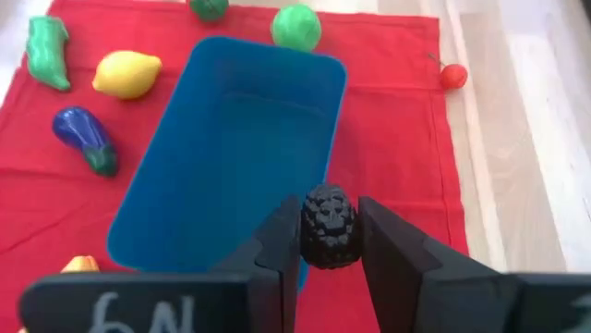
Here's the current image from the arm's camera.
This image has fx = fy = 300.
Checking the point at (271, 70) against the small dark bumpy fruit seen at (329, 230), the one with less depth is the small dark bumpy fruit seen at (329, 230).
The camera sees the point at (264, 46) at a depth of 245 mm.
Of the point at (423, 267) and the point at (98, 253), the camera is farther from the point at (98, 253).
